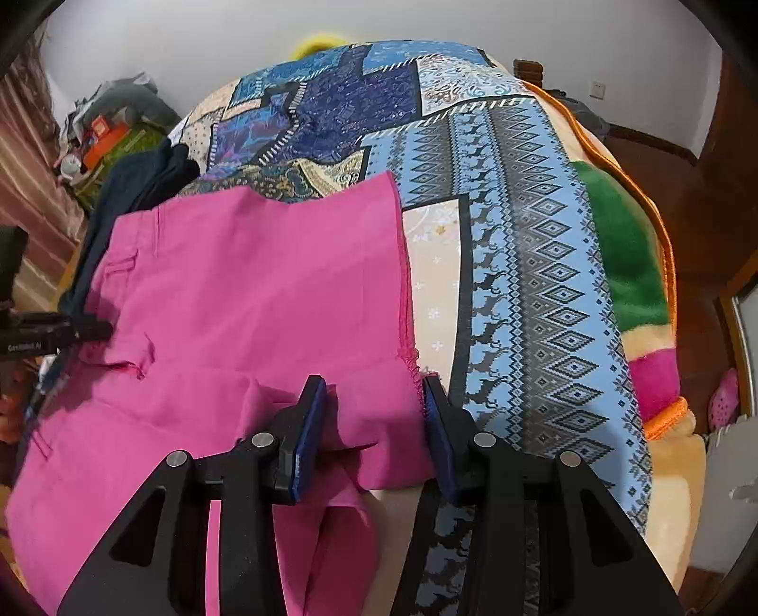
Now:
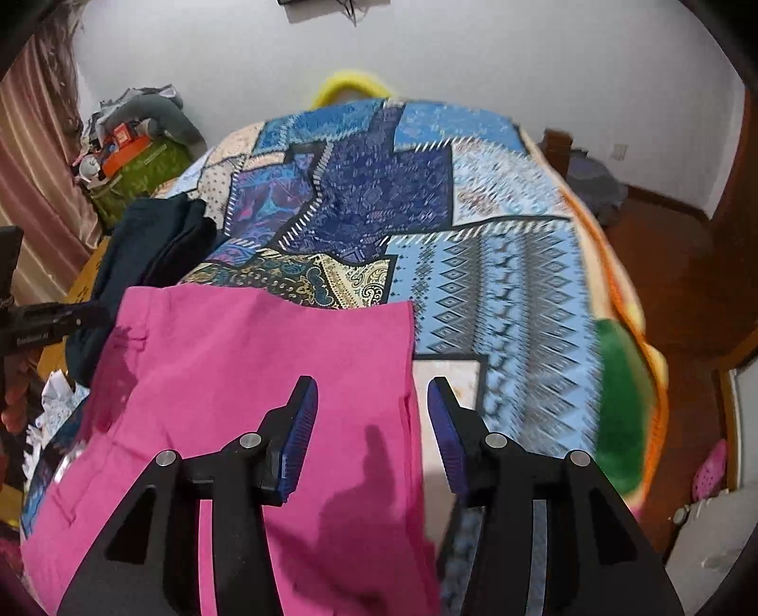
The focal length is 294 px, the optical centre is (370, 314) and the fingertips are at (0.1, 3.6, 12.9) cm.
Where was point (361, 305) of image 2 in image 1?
[340, 189]
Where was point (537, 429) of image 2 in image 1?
[533, 249]
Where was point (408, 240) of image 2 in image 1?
[381, 134]
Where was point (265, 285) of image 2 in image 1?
[246, 184]
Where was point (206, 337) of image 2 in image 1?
[192, 237]
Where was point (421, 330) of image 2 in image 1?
[399, 192]
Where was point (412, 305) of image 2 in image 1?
[389, 176]
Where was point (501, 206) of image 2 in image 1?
[465, 94]
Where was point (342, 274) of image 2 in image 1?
[320, 172]
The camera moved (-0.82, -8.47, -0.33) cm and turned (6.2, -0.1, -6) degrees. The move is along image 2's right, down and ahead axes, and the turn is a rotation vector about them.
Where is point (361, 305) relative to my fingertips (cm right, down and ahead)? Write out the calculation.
In image 1: (340, 189)
Lens distortion: too large to triangulate
Depth by eye ≈ 27.9 cm
Right of the camera = (x - centre x) · depth / focal length = (361 - 370) · 27.9 / 294 = -0.9 cm
Down from the camera = (y - centre y) · depth / focal length = (305 - 314) · 27.9 / 294 = -0.9 cm
From the fingertips = (right, down, depth) - fingertips = (-0.9, -0.9, 27.9) - (0.1, 3.6, 12.9) = (-1.0, -4.5, 15.0) cm
Is that point where the fingertips would close? no
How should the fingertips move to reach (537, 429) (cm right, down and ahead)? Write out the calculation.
In image 1: (533, 249)
Lens distortion: too large to triangulate
Depth by eye ≈ 15.5 cm
Right of the camera ≈ 10.6 cm
Down from the camera ≈ 7.3 cm
From the fingertips = (right, down, depth) - fingertips = (10.6, 7.3, 15.5) - (0.1, 3.6, 12.9) = (10.5, 3.7, 2.6) cm
Is that point where the fingertips would close? no
